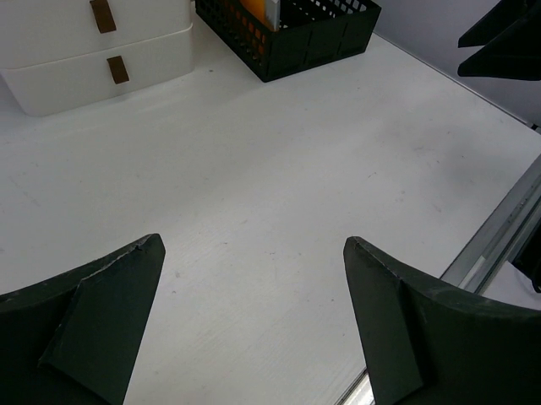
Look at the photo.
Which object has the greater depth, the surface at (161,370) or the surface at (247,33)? The surface at (247,33).
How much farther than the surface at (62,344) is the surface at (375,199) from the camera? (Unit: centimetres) 38.4 centimeters.
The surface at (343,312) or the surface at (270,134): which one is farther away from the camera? The surface at (270,134).
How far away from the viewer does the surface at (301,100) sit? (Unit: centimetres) 56.3 centimeters.
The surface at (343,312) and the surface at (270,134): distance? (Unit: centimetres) 27.9 centimeters.
